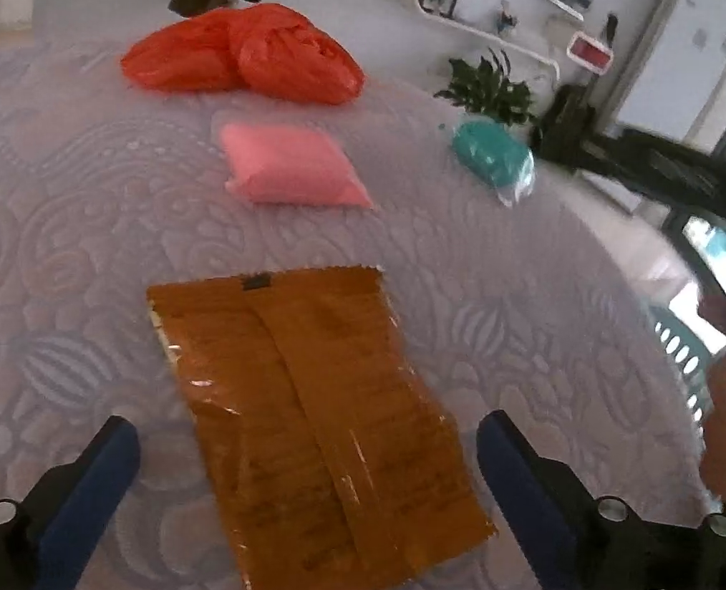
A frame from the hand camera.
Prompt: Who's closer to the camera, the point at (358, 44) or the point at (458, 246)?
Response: the point at (458, 246)

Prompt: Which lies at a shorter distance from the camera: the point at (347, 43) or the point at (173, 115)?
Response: the point at (173, 115)

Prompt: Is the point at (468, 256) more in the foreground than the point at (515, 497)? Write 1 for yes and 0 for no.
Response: 0

